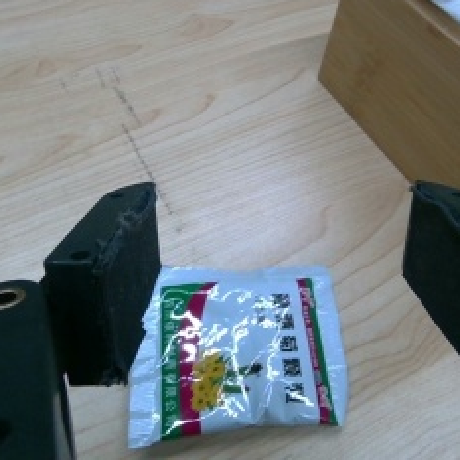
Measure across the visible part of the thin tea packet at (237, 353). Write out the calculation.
Real size ≈ 6.0 cm
Edges: (237, 273), (237, 427)
Size in pixels = 427 − 273 = 154 px
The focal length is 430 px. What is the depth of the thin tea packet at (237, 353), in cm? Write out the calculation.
Depth = focal length × real size ÷ size in pixels = 430 × 6.0 ÷ 154 = 16.8 cm
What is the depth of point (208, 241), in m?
0.196
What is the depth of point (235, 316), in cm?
17.0
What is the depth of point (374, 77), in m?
0.223
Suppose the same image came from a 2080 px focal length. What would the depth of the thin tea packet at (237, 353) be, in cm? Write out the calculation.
Depth = focal length × real size ÷ size in pixels = 2080 × 6.0 ÷ 154 = 81.0 cm
